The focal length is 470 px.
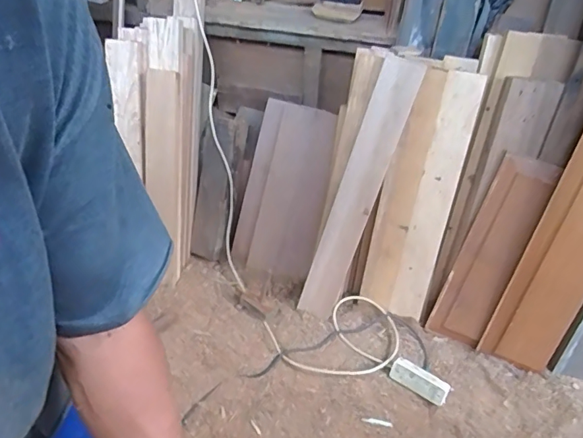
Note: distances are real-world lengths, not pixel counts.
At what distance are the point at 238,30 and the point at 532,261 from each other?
3.631 feet

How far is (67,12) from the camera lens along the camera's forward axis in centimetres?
24.0

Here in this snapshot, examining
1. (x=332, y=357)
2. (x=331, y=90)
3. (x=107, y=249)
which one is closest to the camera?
(x=107, y=249)

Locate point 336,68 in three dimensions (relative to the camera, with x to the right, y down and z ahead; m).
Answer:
(0.140, -0.467, 1.455)

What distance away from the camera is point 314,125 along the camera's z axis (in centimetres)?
146.5

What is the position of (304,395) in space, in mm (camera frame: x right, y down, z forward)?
(35, 480, 1272)

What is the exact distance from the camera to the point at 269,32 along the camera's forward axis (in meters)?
1.442

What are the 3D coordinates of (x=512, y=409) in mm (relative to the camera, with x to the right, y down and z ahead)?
(610, 527, 1291)

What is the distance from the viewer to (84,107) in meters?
0.273

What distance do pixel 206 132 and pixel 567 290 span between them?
1.186m

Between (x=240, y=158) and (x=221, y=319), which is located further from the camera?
(x=240, y=158)

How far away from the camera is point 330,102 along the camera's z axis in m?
1.533

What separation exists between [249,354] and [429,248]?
24.06 inches

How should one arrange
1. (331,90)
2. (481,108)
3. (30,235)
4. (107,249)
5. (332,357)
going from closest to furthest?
1. (30,235)
2. (107,249)
3. (481,108)
4. (332,357)
5. (331,90)

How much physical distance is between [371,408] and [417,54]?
97.4 centimetres

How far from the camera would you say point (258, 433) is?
1.195 metres

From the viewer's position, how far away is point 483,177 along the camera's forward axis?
1.274 meters

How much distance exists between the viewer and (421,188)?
1316mm

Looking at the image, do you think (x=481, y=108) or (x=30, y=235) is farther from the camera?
(x=481, y=108)

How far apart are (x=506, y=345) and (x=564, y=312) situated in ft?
0.606

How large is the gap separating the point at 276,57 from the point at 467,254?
856 millimetres

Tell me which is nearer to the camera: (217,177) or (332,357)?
(332,357)

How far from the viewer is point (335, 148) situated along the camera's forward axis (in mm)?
1389
